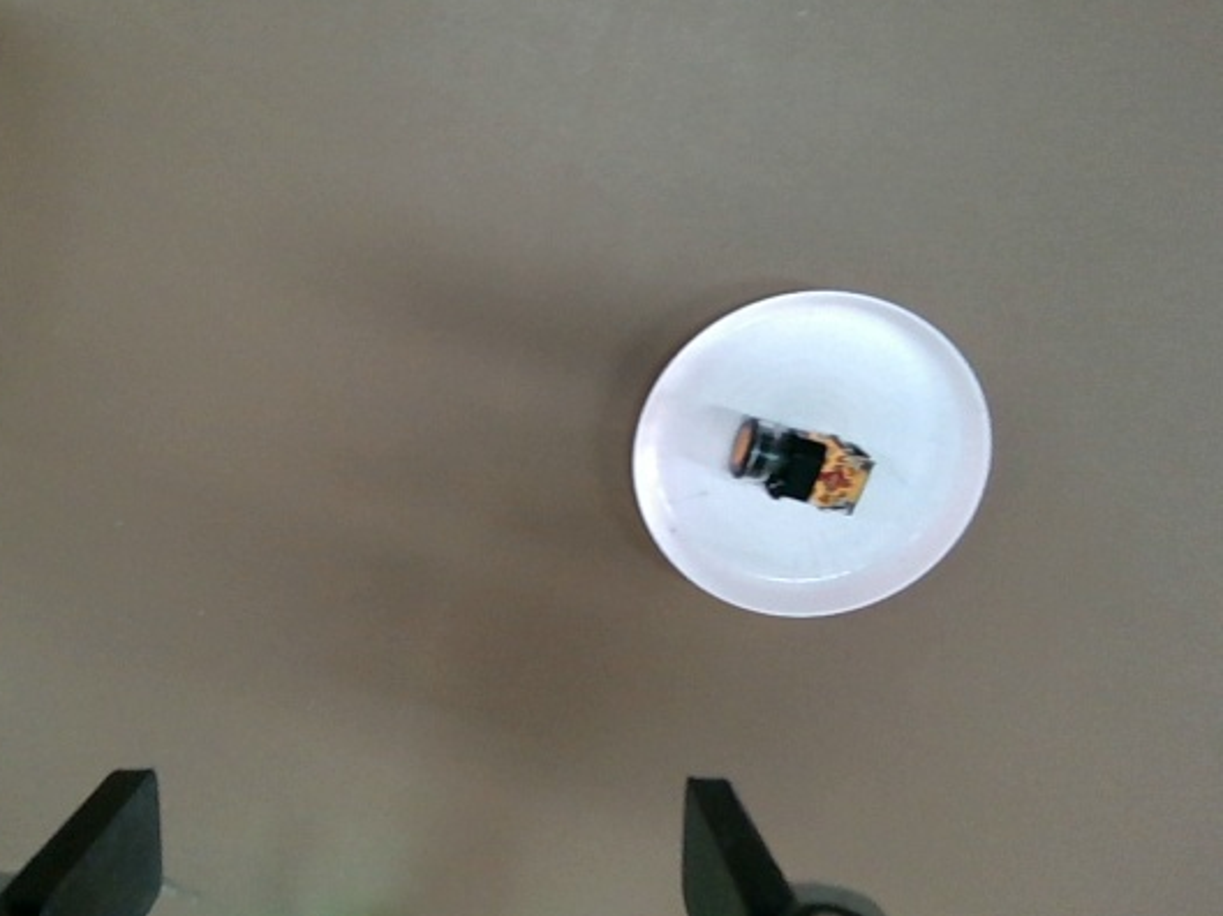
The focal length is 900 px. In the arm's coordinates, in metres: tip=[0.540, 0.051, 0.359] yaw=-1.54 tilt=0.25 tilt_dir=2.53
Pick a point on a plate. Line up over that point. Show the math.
Plate: pixel (900, 375)
Going straight down, the gripper lands at: (558, 381)
Gap right in the picture: about 0.182 m
Gap up in the picture: about 0.009 m
Picture right, in the arm's axes = (cos(yaw), sin(yaw)) = (cos(-1.54), sin(-1.54)) = (0.031, -1.000)
Picture up, in the arm's axes = (-sin(yaw), cos(yaw)) = (1.000, 0.031)
Move = gap right * picture right + gap up * picture up = 0.182 * (0.031, -1.000) + 0.009 * (1.000, 0.031) = (0.015, -0.182) m
Goal = tip + move = (0.540, 0.051) + (0.015, -0.182) = (0.555, -0.131) m
Distance to move = sqrt(0.015^2 + (-0.182)^2) = 0.183 m
Lined up to begin with (within 0.02 m)? 0.183 >= 0.02, so no
